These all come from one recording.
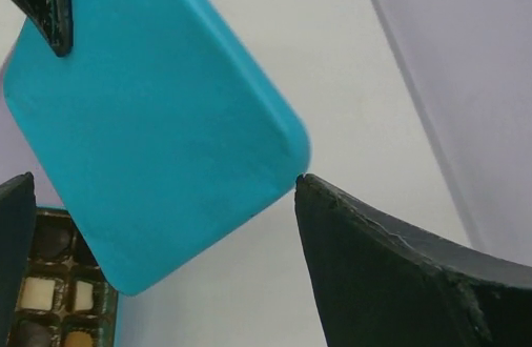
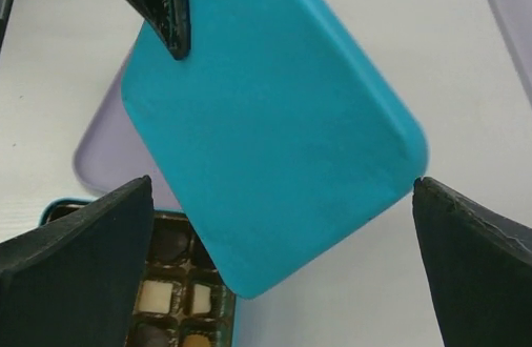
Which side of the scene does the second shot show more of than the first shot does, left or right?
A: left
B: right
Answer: A
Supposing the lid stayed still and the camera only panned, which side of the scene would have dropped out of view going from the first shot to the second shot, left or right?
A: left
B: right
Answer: B
